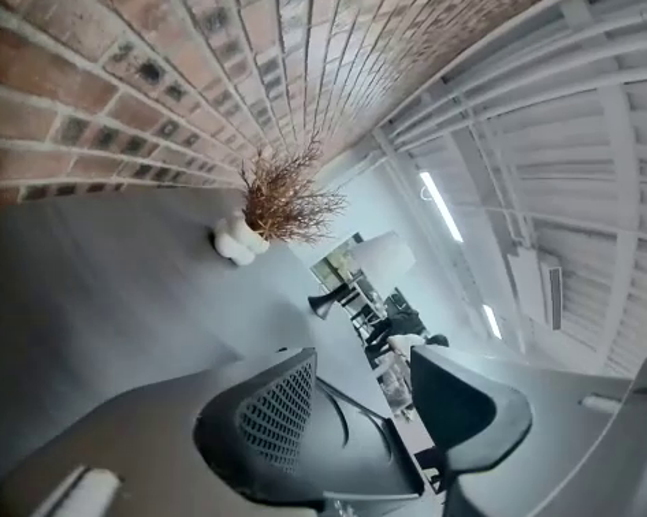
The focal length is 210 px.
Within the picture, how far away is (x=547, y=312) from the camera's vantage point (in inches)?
75.84

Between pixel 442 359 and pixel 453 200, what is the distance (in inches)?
140.09

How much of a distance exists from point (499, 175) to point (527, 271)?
1.404 metres

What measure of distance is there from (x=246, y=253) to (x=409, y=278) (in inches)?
163.53

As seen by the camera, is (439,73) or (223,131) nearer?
(223,131)

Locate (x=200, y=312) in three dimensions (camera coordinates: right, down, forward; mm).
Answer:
(-169, 75, 269)

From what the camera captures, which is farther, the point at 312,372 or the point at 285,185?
the point at 285,185

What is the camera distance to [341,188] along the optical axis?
3.541 meters

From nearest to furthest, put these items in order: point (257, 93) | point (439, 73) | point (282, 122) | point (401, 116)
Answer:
point (257, 93) < point (282, 122) < point (439, 73) < point (401, 116)

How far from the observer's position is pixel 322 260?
4116 mm

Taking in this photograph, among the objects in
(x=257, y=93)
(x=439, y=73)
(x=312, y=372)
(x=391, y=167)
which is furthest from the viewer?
(x=391, y=167)

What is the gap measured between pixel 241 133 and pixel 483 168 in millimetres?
2653

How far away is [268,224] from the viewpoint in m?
0.404

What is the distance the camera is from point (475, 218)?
254.6 centimetres

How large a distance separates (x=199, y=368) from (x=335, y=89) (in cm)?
92.9

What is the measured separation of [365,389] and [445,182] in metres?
3.241

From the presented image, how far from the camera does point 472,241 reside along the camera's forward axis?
295.6 cm

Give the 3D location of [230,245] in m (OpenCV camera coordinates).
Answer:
(-0.182, -0.023, 0.397)

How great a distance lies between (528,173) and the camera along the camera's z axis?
1409 millimetres

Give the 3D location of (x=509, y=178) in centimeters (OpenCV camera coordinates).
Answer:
(198.4, -84.9, 157.9)

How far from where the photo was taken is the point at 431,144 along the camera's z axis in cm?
248.2

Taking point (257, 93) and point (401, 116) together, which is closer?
point (257, 93)

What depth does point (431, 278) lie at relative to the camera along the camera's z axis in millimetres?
4075
